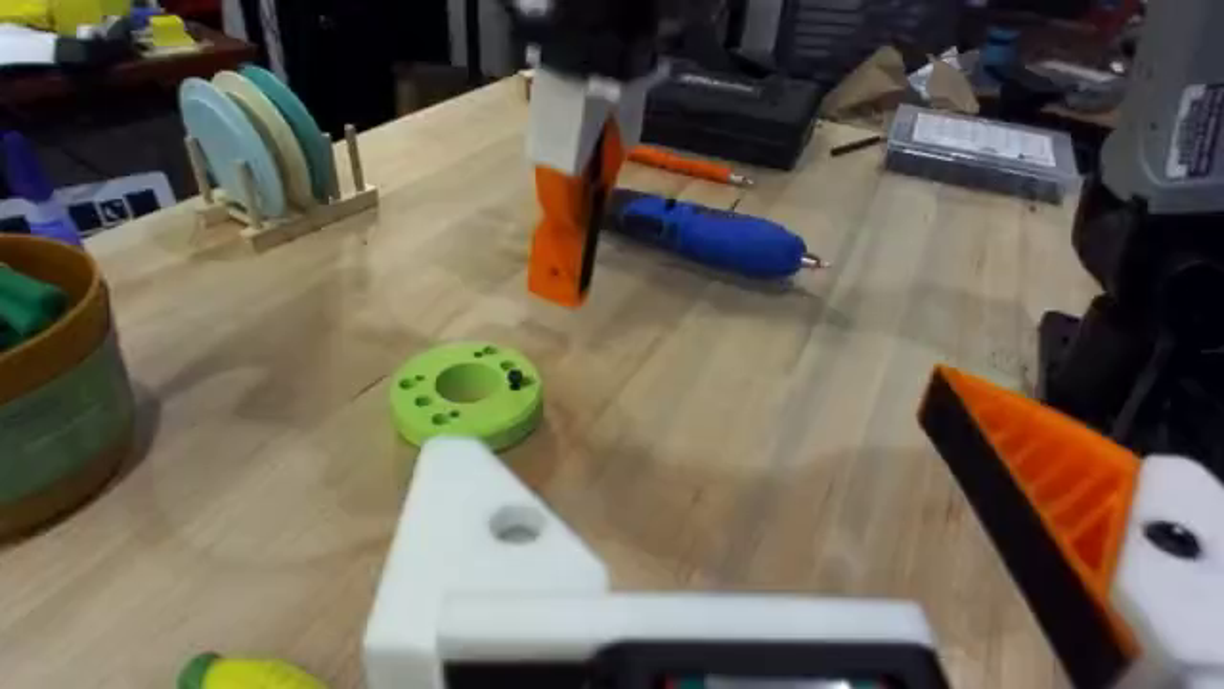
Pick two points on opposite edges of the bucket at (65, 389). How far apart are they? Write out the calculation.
Real size ~ 13.7 cm
Opposite edges: (66, 245), (66, 511)
Size in pixels = 511 - 245 = 266 px
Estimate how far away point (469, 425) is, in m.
0.384
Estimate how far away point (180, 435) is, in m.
0.391
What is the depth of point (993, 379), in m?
0.483
